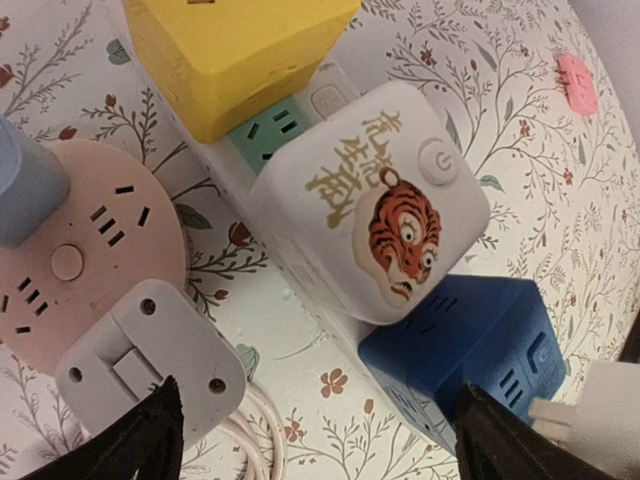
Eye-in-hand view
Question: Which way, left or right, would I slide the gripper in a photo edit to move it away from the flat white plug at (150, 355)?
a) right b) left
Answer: a)

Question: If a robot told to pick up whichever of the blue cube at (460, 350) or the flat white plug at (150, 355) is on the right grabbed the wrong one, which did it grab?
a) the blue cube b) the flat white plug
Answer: b)

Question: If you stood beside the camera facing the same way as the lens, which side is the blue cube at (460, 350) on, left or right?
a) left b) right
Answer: b)

